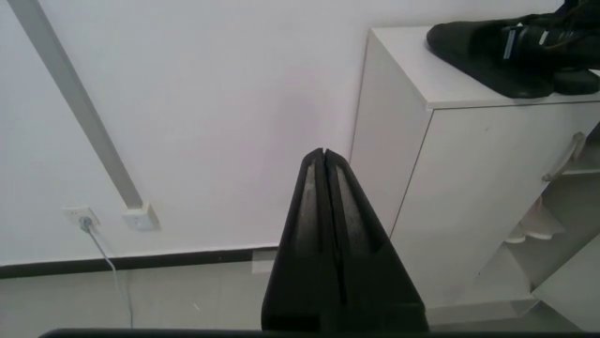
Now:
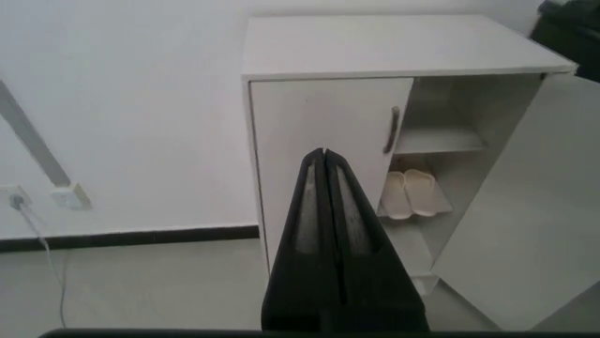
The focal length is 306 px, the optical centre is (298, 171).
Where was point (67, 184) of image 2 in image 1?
[140, 206]
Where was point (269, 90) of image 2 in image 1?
[454, 120]
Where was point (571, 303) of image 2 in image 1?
out of view
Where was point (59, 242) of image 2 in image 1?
[124, 263]
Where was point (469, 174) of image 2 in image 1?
[595, 193]
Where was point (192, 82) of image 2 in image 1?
[291, 98]
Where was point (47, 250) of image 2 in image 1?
[113, 270]
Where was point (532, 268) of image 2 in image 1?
out of view
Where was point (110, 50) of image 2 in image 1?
[209, 66]
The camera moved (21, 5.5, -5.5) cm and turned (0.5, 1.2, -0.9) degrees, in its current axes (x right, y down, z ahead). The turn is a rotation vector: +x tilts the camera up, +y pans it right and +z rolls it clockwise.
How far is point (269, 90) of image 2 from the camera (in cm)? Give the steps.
Match in image 1: (454, 120)
Lens distortion: small
Corrected for the turn = (454, 120) rotated by (-0.5, -1.2, 0.9) degrees = (447, 126)
Parallax in x = 447 - 269 = 178 px
Pixels from centre = 447 - 298 = 149 px
Depth = (focal length · move right - pixels from centre · move ahead) / parallax = (306 · 21 - 149 · (-5.5)) / 178 = (6426 - (-819.5)) / 178 = 7245.5 / 178 = 40.7 cm
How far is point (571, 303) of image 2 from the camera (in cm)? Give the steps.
Match in image 1: out of view, so can't triangulate
Depth ≈ 92.5 cm
